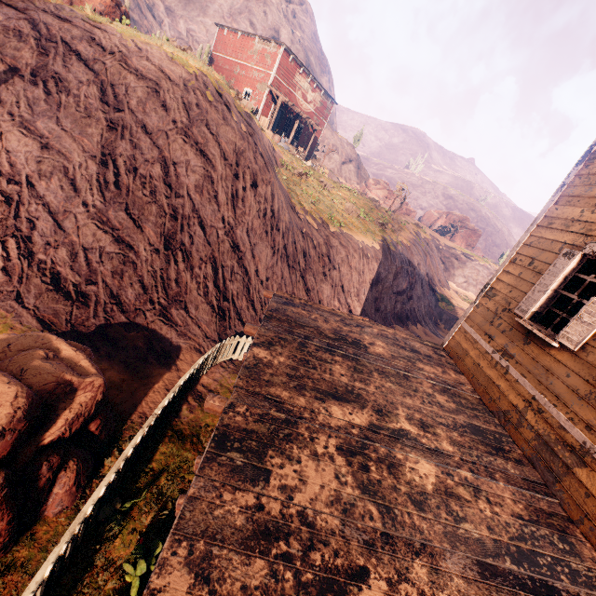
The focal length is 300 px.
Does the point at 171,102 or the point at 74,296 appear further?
the point at 171,102

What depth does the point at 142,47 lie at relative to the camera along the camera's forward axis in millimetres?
11430

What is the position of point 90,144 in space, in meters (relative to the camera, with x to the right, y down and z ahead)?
(-6.71, -4.96, 9.66)

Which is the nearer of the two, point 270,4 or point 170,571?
point 170,571

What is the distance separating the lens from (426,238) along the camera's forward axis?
112ft

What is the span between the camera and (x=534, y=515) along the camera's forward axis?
137 inches

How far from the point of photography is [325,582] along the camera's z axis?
223 centimetres

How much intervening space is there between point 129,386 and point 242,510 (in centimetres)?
635

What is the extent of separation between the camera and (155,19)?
44.4 meters

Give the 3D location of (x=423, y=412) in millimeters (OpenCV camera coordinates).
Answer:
(1946, 1772, 4629)

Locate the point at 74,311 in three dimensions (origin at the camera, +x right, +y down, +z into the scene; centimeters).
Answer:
(-631, 38, 839)

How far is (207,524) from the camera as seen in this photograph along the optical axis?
7.64ft

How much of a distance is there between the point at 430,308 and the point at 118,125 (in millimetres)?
25544

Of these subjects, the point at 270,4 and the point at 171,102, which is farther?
the point at 270,4

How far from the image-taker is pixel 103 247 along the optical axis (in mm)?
9195

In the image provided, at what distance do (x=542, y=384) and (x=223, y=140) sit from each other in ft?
40.0

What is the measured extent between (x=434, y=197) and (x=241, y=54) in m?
63.2

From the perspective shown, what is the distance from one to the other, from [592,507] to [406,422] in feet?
7.10

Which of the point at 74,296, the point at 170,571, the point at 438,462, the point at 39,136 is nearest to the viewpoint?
the point at 170,571

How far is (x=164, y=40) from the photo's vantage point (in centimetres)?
1281

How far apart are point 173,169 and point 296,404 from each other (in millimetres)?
10036

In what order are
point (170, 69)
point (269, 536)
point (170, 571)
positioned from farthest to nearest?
point (170, 69)
point (269, 536)
point (170, 571)

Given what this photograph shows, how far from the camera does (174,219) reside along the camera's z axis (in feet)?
34.3
